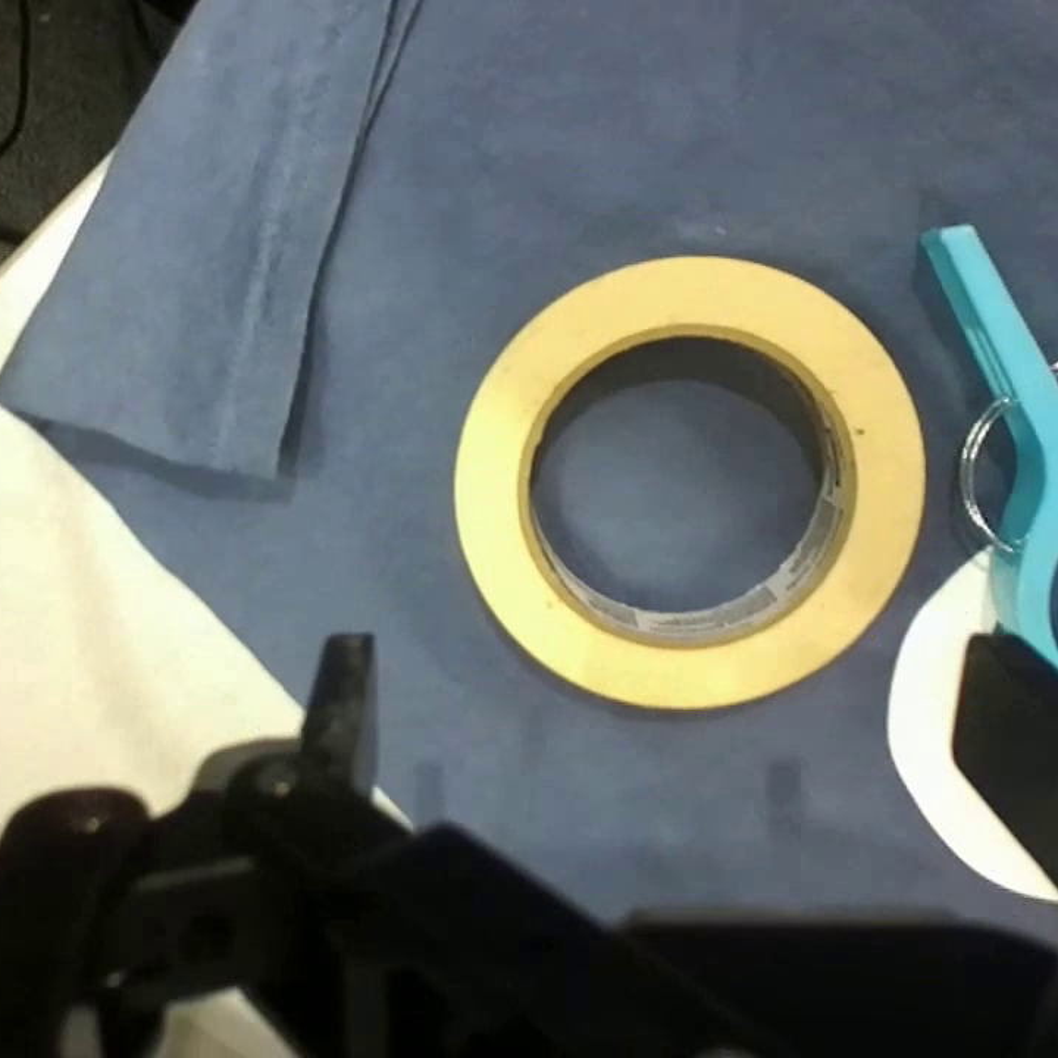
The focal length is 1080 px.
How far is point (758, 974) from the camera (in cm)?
8.8
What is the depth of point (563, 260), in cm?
28.3
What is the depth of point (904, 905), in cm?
32.1
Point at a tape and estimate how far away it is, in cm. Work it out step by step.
Pixel: (719, 656)
Edge pixels: (456, 483), (923, 483)
Size in the image = 923 - 456 = 467 px
Actual size ≈ 12.0 cm
Depth = focal length · actual size / size in the image = 1080 · 12.0 / 467 = 27.8 cm
